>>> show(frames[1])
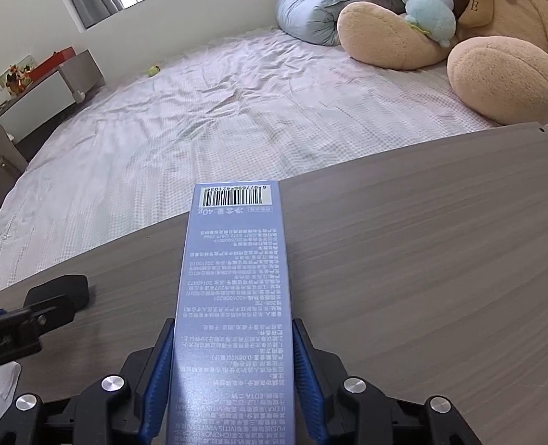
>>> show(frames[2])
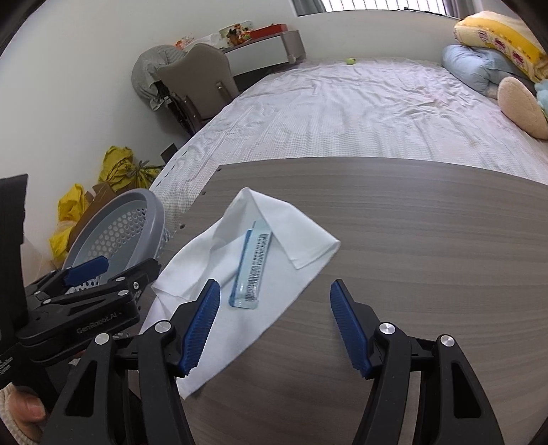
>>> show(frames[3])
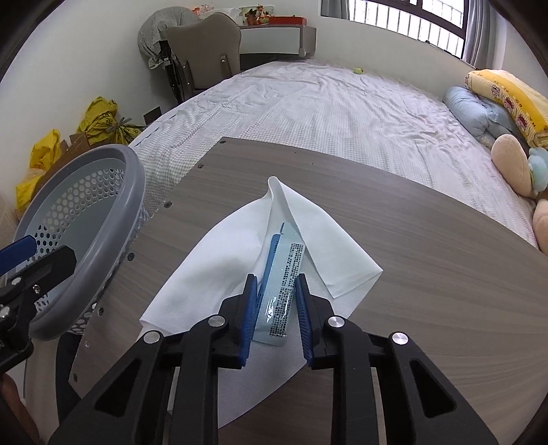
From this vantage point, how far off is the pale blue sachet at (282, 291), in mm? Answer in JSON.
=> {"estimate_mm": 122}
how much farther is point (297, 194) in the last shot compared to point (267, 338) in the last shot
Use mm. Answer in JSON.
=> {"estimate_mm": 42}
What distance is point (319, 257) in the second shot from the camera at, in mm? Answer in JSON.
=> {"estimate_mm": 168}
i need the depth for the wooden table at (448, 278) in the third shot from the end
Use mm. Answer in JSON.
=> {"estimate_mm": 149}
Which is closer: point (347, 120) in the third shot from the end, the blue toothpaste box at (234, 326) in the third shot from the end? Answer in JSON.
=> {"estimate": "blue toothpaste box at (234, 326) in the third shot from the end"}
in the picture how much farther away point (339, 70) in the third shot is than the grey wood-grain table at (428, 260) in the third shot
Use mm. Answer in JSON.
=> {"estimate_mm": 757}
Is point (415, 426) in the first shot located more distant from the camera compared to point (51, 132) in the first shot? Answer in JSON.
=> {"estimate": false}
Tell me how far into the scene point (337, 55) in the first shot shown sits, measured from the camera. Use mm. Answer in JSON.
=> {"estimate_mm": 762}
